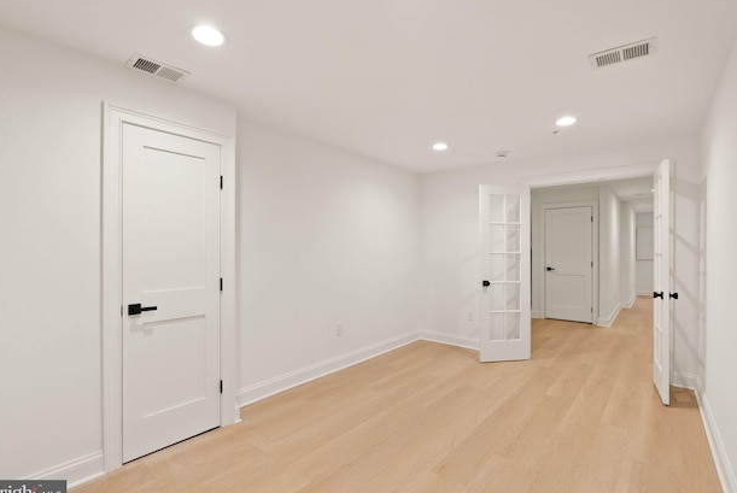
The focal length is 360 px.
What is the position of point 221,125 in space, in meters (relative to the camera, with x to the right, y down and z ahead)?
(-1.13, -0.93, 2.80)

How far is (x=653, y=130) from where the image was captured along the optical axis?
345 cm

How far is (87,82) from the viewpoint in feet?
7.05

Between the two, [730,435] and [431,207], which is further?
[431,207]

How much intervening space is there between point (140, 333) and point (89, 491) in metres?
0.87

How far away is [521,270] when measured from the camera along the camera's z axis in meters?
4.43

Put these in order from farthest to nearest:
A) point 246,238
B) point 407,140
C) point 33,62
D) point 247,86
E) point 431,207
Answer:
point 431,207, point 407,140, point 246,238, point 247,86, point 33,62

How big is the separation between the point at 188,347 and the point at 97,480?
854mm

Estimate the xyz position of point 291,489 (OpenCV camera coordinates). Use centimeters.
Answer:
(-43, 136, 202)

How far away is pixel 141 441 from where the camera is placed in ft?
7.65

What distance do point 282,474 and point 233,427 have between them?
78 cm

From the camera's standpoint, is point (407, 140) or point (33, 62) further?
point (407, 140)

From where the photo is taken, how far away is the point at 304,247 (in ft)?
12.2

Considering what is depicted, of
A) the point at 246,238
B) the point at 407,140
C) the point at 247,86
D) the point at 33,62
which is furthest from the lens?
the point at 407,140

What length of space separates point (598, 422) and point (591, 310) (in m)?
4.14

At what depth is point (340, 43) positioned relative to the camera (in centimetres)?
205

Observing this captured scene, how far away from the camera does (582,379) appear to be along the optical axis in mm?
3700

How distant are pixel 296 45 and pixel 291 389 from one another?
292 centimetres

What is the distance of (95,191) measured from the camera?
2172 mm

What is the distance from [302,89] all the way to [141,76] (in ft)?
3.38

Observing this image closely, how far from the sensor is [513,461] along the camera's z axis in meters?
2.28

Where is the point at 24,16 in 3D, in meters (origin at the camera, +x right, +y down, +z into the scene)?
(-1.70, -1.14, 1.80)

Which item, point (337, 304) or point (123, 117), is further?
point (337, 304)
